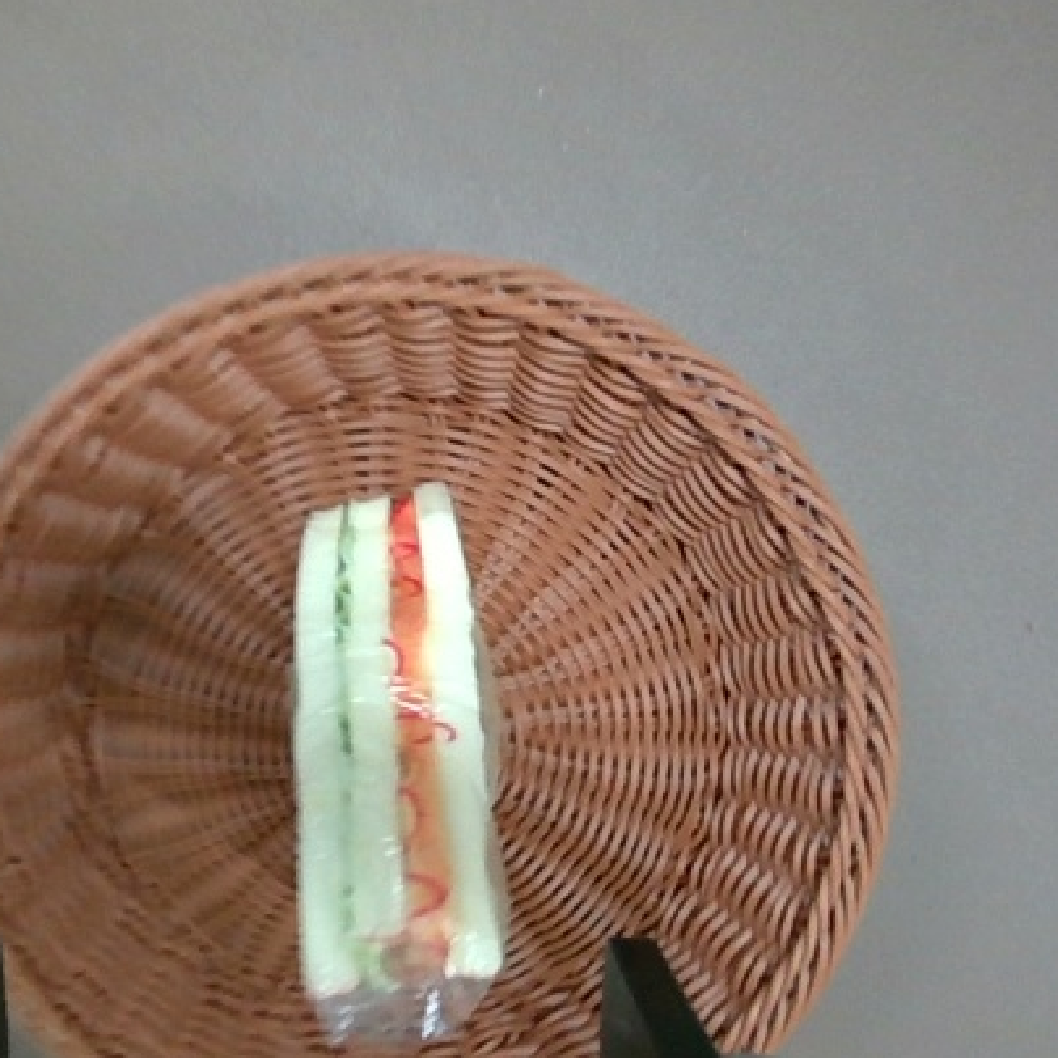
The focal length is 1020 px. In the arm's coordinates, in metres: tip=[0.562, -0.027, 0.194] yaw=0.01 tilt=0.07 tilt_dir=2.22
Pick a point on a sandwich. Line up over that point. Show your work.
Sandwich: at (394, 771)
Spot straight below the gripper: (348, 804)
Offset right in the picture ≈ 0.011 m
Offset up in the picture ≈ 0.007 m
Picture right, in the arm's axes = (cos(yaw), sin(yaw)) = (cos(0.01), sin(0.01)) = (1.000, 0.010)
Picture up, in the arm's axes = (-sin(yaw), cos(yaw)) = (-0.010, 1.000)
Move = offset right × picture right + offset up × picture up = 0.011 × (1.000, 0.010) + 0.007 × (-0.010, 1.000) = (0.011, 0.007) m
Goal = tip + move = (0.562, -0.027) + (0.011, 0.007) = (0.573, -0.020) m
Distance to move = √(0.011² + 0.007²) = 0.013 m
Lined up before moving (within 0.02 m)? 0.013 < 0.02, so yes
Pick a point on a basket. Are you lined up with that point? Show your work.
Basket: at (697, 587)
Spot straight below the gripper: (348, 804)
Offset right in the picture ≈ 0.109 m
Offset up in the picture ≈ 0.044 m
Picture right, in the arm's axes = (cos(yaw), sin(yaw)) = (cos(0.01), sin(0.01)) = (1.000, 0.010)
Picture up, in the arm's axes = (-sin(yaw), cos(yaw)) = (-0.010, 1.000)
Move = offset right × picture right + offset up × picture up = 0.109 × (1.000, 0.010) + 0.044 × (-0.010, 1.000) = (0.109, 0.045) m
Goal = tip + move = (0.562, -0.027) + (0.109, 0.045) = (0.671, 0.018) m
Distance to move = √(0.109² + 0.045²) = 0.118 m
Lined up (within 0.02 m)? 0.118 ≥ 0.02, so no
